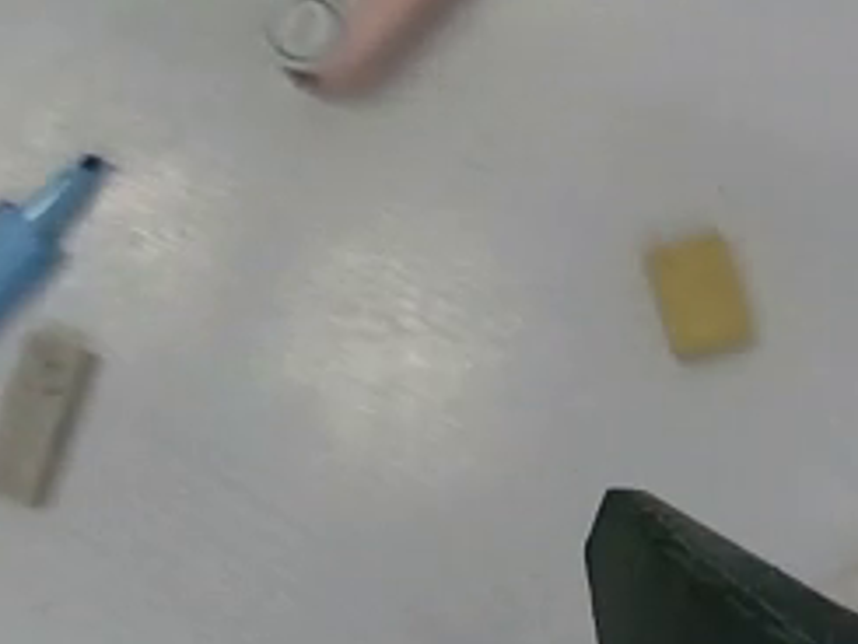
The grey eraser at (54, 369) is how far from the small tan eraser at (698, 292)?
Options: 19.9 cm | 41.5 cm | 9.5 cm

19.9 cm

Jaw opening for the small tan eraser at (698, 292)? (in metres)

0.024 m

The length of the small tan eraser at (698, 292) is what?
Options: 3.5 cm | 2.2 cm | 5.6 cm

3.5 cm

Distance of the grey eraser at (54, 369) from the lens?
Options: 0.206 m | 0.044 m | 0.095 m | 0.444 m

0.444 m

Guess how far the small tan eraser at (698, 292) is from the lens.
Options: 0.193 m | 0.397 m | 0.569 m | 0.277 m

0.397 m

